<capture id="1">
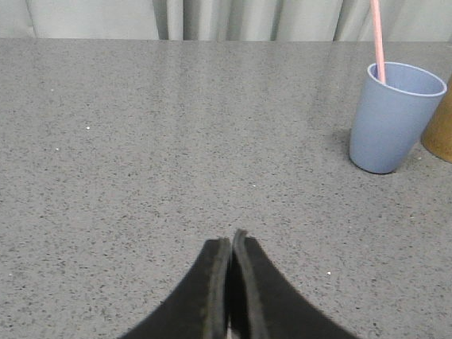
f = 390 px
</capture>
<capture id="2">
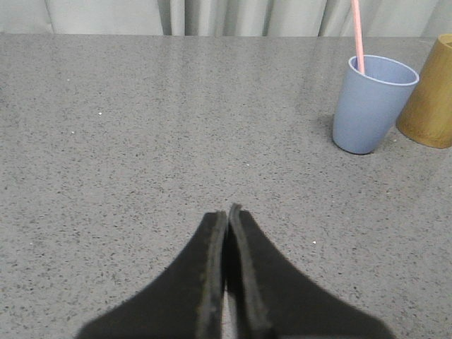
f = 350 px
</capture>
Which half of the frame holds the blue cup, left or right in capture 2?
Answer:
right
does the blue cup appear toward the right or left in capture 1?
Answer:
right
